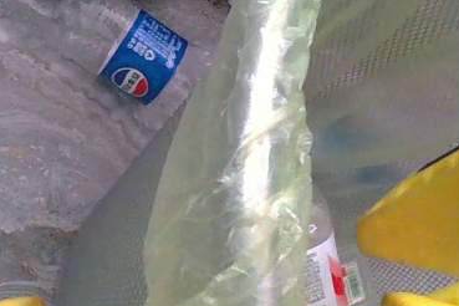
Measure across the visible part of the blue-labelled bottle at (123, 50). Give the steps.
Actual size ≈ 5.5 cm
Edge pixels: (103, 79), (149, 15)
Size in pixels = √((149 - 103)² + (79 - 15)²) = 79 px
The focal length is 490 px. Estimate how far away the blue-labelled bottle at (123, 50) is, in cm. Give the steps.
Depth = focal length · actual size / size in pixels = 490 · 5.5 / 79 = 34.1 cm
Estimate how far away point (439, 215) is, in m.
0.182
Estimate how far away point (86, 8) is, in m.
0.327
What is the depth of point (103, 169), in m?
0.350
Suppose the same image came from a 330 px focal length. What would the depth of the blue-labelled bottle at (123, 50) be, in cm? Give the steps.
Depth = focal length · actual size / size in pixels = 330 · 5.5 / 79 = 23.0 cm
